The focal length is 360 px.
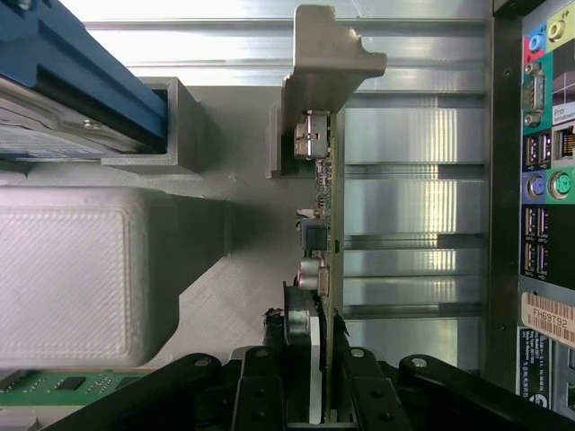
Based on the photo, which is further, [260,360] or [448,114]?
[448,114]

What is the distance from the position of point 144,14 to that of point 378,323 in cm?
21.8

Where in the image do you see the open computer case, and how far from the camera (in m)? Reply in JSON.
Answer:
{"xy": [539, 180], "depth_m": 0.169}

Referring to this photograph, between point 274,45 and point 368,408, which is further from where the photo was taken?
point 274,45

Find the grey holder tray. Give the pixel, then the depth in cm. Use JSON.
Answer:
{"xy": [234, 295], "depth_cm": 19.4}

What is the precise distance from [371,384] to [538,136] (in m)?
0.152

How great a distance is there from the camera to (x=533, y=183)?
17.3 cm

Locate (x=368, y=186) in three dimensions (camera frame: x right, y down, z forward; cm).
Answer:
(4.6, -1.9, 19.9)

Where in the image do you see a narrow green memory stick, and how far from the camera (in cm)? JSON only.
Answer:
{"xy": [63, 383], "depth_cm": 18.0}

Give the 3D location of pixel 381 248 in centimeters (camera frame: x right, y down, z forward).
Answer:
(5.4, 1.6, 20.1)

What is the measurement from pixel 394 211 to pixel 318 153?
0.324 ft

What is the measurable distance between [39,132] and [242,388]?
0.102 meters

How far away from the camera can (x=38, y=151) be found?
0.495 feet

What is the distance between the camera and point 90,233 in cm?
5.2

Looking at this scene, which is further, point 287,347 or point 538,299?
point 538,299

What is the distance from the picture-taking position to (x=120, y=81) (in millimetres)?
112

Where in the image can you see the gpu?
[325, 215]

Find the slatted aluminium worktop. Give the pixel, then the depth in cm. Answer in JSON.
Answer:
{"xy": [404, 135], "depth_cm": 19.8}

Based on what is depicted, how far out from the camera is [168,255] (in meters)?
0.063

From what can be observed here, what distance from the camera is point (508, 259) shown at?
183 mm

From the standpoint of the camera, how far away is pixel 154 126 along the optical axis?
0.142 meters

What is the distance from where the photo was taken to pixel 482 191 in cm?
19.5
